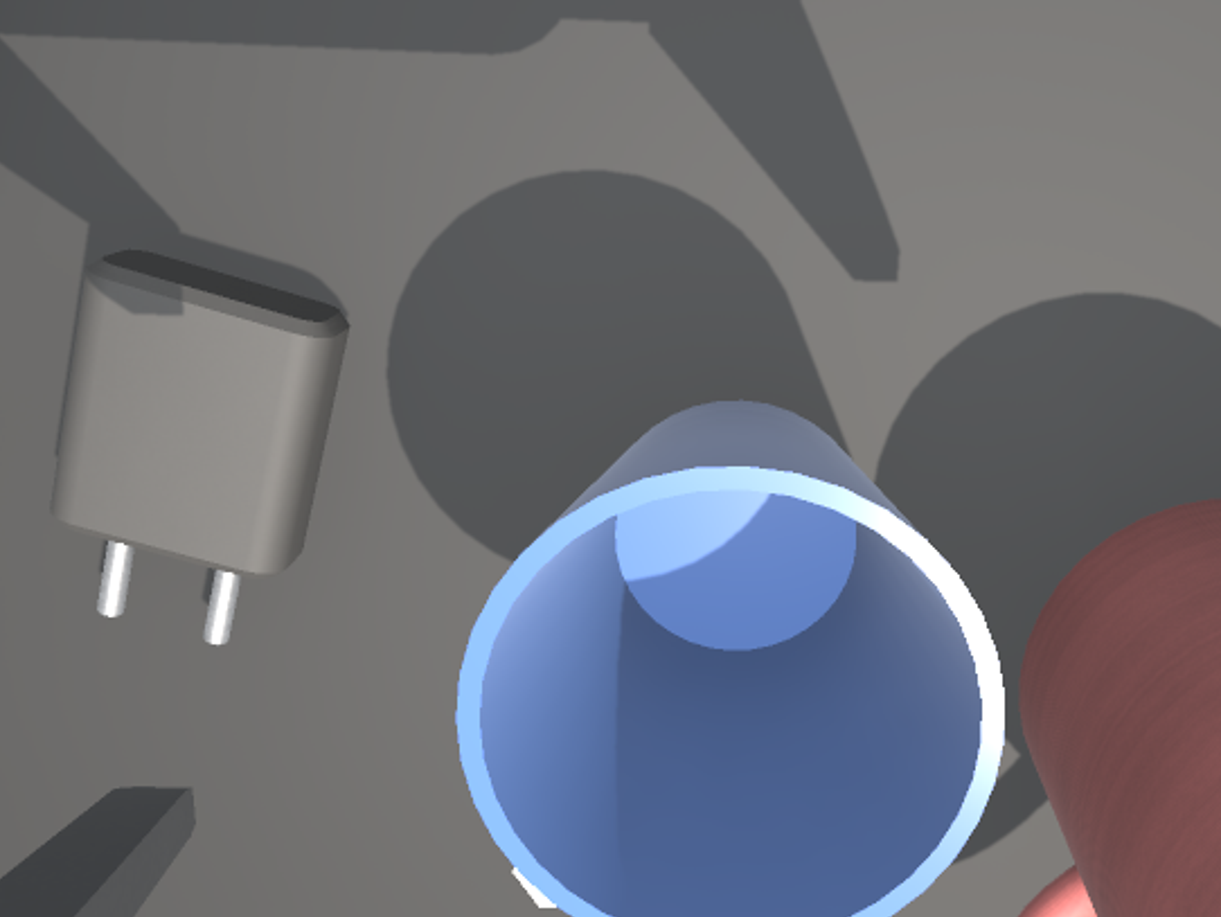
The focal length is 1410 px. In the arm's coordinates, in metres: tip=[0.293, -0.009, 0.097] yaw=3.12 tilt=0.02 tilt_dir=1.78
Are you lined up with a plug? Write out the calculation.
Plug: pixel (194, 422)
Going straight down, the gripper lands at: (735, 494)
Gap right in the image ≈ -0.089 m
Gap up in the image ≈ 0.014 m
Image right, in the arm's axes = (cos(yaw), sin(yaw)) = (cos(3.12), sin(3.12)) = (-1.000, 0.022)
Image up, in the arm's axes = (-sin(yaw), cos(yaw)) = (-0.022, -1.000)
Move = gap right * image right + gap up * image up = -0.089 * (-1.000, 0.022) + 0.014 * (-0.022, -1.000) = (0.089, -0.016) m
Goal = tip + move = (0.293, -0.009) + (0.089, -0.016) = (0.382, -0.025) m
Distance to move = sqrt(0.089^2 + (-0.016)^2) = 0.090 m
Lined up (within 0.02 m)? 0.090 >= 0.02, so no
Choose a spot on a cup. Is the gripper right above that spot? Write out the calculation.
Cup: pixel (731, 697)
Going straight down, the gripper lands at: (735, 494)
Gap right in the image ≈ 0.001 m
Gap up in the image ≈ -0.033 m
Image right, in the arm's axes = (cos(yaw), sin(yaw)) = (cos(3.12), sin(3.12)) = (-1.000, 0.022)
Image up, in the arm's axes = (-sin(yaw), cos(yaw)) = (-0.022, -1.000)
Move = gap right * image right + gap up * image up = 0.001 * (-1.000, 0.022) + (-0.033) * (-0.022, -1.000) = (0.000, 0.033) m
Goal = tip + move = (0.293, -0.009) + (0.000, 0.033) = (0.293, 0.024) m
Distance to move = sqrt(0.000^2 + 0.033^2) = 0.033 m
Lined up (within 0.02 m)? 0.033 >= 0.02, so no
